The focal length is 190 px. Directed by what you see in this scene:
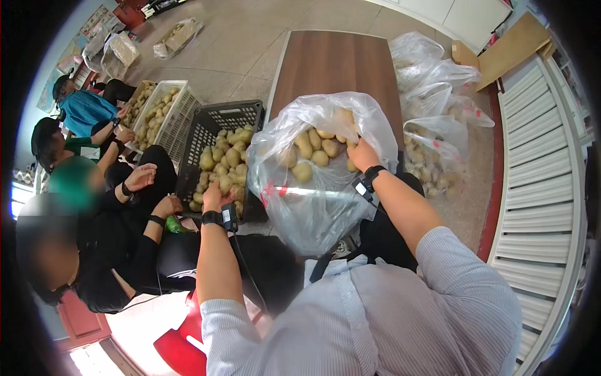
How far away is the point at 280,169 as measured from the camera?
617mm

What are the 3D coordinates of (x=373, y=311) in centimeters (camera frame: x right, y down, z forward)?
(9.7, 17.5, 22.9)

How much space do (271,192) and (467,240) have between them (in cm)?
118.5

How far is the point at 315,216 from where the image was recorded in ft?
2.039

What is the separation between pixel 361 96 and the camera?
0.452m

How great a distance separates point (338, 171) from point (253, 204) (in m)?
0.494

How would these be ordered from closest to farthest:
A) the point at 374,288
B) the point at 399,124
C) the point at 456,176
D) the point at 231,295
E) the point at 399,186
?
1. the point at 374,288
2. the point at 231,295
3. the point at 399,186
4. the point at 399,124
5. the point at 456,176

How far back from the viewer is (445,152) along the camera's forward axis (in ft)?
2.146

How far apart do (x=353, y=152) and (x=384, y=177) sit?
152mm

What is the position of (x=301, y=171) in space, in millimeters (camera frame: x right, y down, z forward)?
(-20, -68, 644)

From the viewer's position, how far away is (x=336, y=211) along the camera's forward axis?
0.622 meters

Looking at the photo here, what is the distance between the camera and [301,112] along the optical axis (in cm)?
46.2

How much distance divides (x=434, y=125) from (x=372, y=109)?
44.9 cm

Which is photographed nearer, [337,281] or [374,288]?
[374,288]

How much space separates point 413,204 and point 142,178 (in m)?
0.836

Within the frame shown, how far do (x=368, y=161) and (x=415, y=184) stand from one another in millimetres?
165

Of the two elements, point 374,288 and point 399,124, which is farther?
point 399,124

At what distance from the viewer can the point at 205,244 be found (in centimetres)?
38.0

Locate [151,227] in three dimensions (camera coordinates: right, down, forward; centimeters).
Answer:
(-54.9, 12.9, 50.7)

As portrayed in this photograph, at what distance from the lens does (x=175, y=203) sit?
64.1cm

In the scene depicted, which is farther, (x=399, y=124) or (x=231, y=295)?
(x=399, y=124)

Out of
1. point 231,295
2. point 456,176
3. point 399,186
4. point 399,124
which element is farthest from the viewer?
point 456,176

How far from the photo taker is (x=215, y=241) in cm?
38.7
